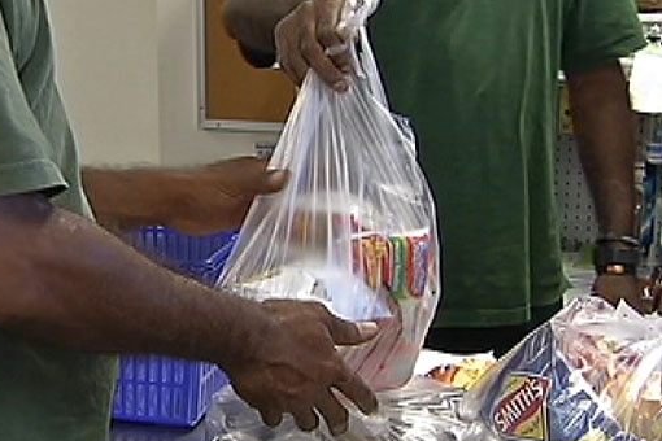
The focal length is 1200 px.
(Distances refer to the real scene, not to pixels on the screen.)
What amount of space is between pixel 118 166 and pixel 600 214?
102 centimetres

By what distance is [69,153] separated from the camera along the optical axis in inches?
40.2

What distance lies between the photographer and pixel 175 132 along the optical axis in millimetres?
3384

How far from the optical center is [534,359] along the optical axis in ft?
4.08

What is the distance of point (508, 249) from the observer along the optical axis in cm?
203

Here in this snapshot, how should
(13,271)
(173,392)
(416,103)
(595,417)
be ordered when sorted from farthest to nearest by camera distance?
(416,103) → (173,392) → (595,417) → (13,271)

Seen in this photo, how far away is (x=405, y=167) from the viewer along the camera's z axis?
1409 mm

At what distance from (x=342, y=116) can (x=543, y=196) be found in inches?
31.6

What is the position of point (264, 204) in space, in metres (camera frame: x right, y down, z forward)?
(-0.08, -0.02, 1.35)

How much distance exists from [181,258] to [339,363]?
0.48 meters

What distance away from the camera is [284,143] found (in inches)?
54.0

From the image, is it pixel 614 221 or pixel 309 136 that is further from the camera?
pixel 614 221

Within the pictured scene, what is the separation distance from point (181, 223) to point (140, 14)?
72.5 inches

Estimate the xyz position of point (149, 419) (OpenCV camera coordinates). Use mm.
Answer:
(-214, 236, 1428)

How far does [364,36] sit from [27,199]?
0.59m

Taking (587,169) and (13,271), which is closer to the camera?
(13,271)

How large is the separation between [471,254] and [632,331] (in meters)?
0.75

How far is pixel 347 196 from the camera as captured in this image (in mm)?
1344

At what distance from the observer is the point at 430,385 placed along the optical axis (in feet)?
4.62

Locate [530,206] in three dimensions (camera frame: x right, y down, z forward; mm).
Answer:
(345, -24, 2083)

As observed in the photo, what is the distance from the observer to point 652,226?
2.89m

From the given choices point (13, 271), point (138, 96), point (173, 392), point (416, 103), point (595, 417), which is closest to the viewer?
point (13, 271)

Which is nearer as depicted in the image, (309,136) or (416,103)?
(309,136)
